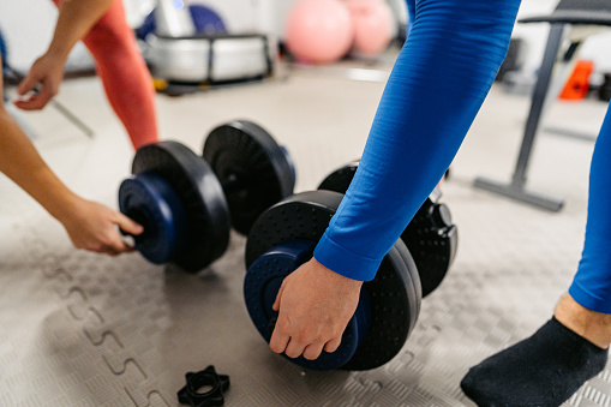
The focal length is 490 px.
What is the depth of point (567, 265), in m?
0.858
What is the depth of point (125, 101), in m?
0.911
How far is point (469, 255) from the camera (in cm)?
88.9
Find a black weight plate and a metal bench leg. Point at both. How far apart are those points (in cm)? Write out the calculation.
Black weight plate: pixel (379, 289), depth ≈ 54.9 cm
Metal bench leg: pixel (529, 135), depth ≈ 107.8 cm
Gap in the image plane ≈ 48.4 cm
Depth gap = 107.8 - 54.9 = 52.9 cm
Distance = sqrt(gap in the image plane^2 + depth gap^2) = sqrt(48.4^2 + 52.9^2) = 71.7 cm
